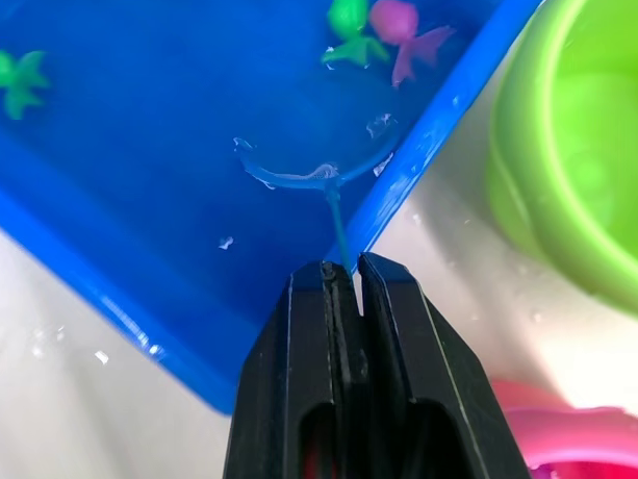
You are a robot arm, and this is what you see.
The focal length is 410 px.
Query: How far away from the viewer does point (587,347) sit?
Result: Close to 17.7 cm.
Query: How far away from the viewer does point (307,106) sit?
Result: Close to 17.9 cm.
Query: How far away from the viewer does point (98,464) sit?
Result: Close to 21.3 cm.
Query: How far away from the viewer does point (29,336) sit?
Result: Close to 22.2 cm.
Query: How far away from the viewer does point (286,83) sit?
Result: Close to 18.2 cm.
